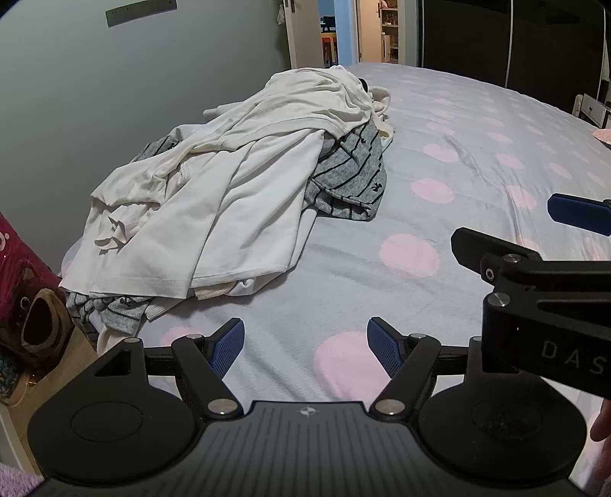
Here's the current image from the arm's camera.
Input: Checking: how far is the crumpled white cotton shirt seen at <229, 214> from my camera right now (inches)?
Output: 13.1 in
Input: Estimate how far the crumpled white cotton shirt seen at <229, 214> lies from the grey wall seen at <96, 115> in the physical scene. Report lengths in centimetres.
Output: 133.2 cm
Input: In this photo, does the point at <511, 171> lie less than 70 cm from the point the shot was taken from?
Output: yes
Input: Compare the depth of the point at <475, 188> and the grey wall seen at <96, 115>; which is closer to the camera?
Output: the point at <475, 188>
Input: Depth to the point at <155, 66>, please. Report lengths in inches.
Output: 45.9 in
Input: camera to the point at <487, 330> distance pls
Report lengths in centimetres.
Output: 7.1 cm
